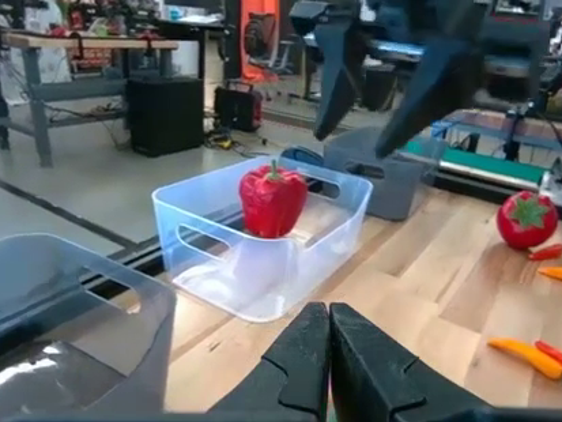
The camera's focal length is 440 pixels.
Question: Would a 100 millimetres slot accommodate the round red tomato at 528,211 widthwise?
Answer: yes

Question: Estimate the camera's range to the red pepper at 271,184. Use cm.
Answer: 46.2

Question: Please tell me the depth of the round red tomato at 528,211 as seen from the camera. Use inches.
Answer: 20.1

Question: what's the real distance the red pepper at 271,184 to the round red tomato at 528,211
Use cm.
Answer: 30.2

